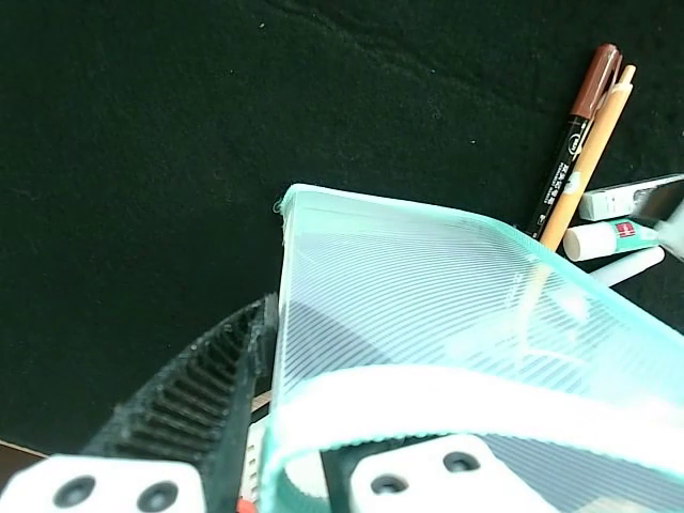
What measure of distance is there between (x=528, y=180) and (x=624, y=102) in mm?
69

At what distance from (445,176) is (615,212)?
0.100 m

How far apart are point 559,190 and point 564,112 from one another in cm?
4.6

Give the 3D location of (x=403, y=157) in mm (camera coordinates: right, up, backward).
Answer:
(39, 61, -308)

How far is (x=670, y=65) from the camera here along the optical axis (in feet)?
0.915

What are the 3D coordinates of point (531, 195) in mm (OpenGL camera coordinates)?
(114, 35, -290)

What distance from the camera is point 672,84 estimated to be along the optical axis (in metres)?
0.277

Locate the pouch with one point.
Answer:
[426, 321]

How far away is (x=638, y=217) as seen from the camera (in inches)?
11.16

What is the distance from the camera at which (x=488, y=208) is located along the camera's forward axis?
294 millimetres

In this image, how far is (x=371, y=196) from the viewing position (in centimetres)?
31.1

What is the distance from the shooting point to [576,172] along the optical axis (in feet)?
0.943

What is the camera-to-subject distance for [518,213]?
0.291 meters

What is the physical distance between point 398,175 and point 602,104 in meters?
0.125

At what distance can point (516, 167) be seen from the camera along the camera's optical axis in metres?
0.293
